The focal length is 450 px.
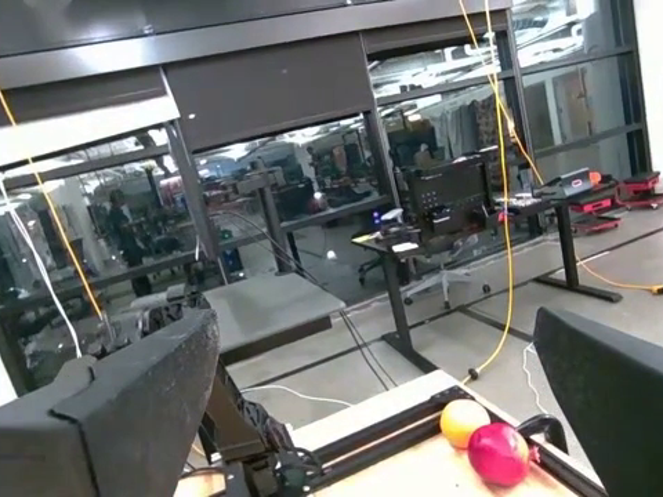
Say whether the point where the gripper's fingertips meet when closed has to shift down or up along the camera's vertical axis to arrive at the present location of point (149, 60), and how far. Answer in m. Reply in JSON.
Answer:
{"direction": "up", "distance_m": 1.378}

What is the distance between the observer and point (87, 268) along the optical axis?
3.43m

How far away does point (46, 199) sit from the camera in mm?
3260

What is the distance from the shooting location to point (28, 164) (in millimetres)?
3247

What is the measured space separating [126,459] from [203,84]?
369.3 cm

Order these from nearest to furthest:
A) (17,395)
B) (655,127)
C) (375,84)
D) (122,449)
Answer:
(122,449) < (17,395) < (375,84) < (655,127)

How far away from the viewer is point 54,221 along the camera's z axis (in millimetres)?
3330

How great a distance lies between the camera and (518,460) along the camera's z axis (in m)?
0.59

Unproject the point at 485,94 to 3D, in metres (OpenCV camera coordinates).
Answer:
(1.472, -1.468, 4.232)

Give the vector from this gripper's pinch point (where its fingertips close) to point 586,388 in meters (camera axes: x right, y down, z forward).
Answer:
(0.037, 0.009, -0.023)

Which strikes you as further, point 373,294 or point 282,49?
point 373,294

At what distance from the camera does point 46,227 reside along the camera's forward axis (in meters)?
3.31

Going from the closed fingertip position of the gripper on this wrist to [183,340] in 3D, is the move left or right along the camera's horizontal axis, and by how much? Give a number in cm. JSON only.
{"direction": "left", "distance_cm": 4.2}

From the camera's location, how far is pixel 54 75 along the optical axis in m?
3.10

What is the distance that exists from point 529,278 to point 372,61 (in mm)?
2276

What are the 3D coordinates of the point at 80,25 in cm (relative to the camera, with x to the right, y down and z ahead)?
(-173.7, -154.6, 312.2)

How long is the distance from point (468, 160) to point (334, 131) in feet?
5.45

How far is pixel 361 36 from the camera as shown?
373.2cm

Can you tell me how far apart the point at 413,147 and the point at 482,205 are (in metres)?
1.69

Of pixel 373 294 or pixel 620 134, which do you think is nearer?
pixel 373 294

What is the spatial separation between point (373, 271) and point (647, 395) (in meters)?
3.99

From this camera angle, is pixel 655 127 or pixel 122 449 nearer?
pixel 122 449

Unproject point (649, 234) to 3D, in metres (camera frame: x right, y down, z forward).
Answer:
(2.876, -0.130, 3.952)

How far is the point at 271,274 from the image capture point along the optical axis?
161.7 cm

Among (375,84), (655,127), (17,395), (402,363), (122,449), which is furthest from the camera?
(655,127)

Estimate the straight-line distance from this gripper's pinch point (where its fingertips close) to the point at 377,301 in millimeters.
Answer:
3909

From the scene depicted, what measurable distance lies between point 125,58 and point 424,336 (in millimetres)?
2899
